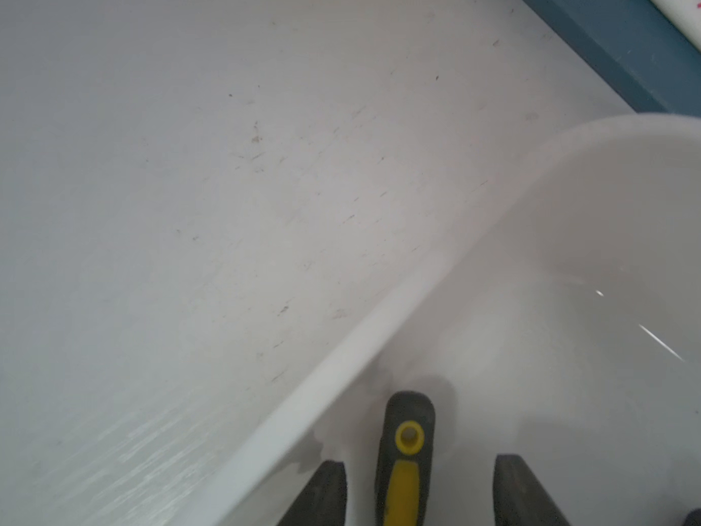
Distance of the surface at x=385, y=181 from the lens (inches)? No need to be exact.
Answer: 5 in from the camera.
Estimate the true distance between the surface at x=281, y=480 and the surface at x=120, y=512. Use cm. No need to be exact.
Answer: About 5 cm, straight-line.
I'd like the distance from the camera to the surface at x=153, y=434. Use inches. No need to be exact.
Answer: The depth is 5 in.
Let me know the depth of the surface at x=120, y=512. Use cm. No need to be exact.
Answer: 11 cm from the camera.
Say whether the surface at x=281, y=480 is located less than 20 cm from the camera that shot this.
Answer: yes
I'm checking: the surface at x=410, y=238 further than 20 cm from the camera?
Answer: no
